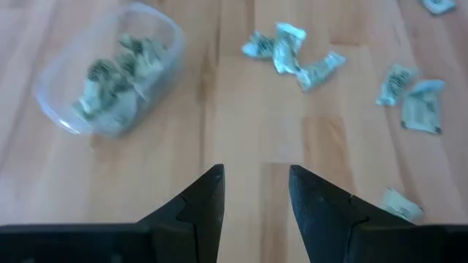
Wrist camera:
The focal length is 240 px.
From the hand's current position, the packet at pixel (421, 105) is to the right.
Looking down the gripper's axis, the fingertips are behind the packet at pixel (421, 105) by 0.14 meters.
